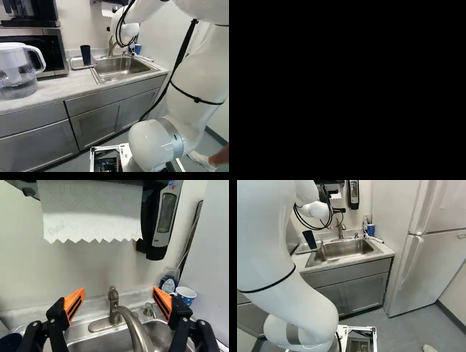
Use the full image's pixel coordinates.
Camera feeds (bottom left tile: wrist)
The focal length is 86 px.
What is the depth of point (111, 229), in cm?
18.9
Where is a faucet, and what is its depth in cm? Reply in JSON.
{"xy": [134, 325], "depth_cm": 22.7}
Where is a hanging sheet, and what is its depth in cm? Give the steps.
Location: (91, 212)
Endpoints: (43, 211), (140, 211)
Span in pixels = 140 - 43 = 97 px
True span ≈ 19.8 cm
Depth = focal length · true span / span in pixels = 86 · 19.8 / 97 = 17.6 cm
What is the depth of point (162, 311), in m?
0.142
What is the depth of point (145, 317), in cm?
46.6
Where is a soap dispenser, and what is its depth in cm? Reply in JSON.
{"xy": [164, 219], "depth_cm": 31.0}
